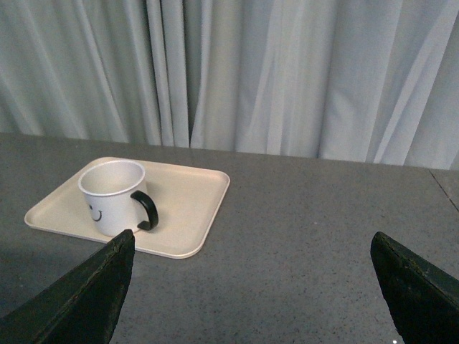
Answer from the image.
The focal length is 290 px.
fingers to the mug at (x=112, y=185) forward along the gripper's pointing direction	31.4cm
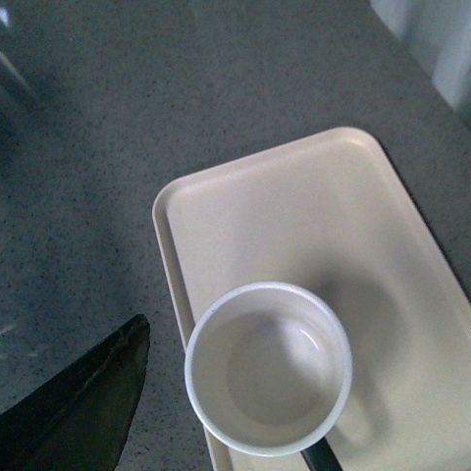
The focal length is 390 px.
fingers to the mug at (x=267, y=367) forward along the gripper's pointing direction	13.2cm
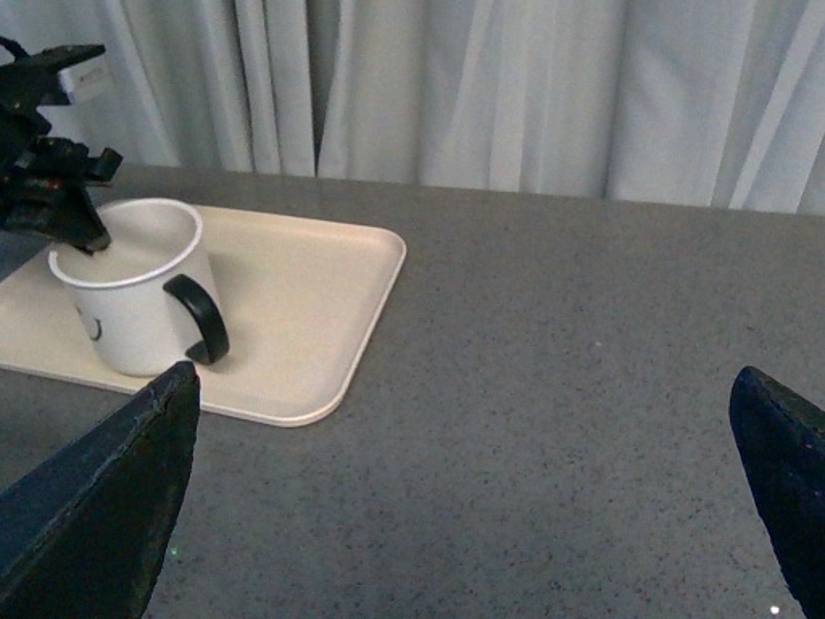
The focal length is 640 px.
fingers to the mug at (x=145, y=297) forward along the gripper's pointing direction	24.5cm
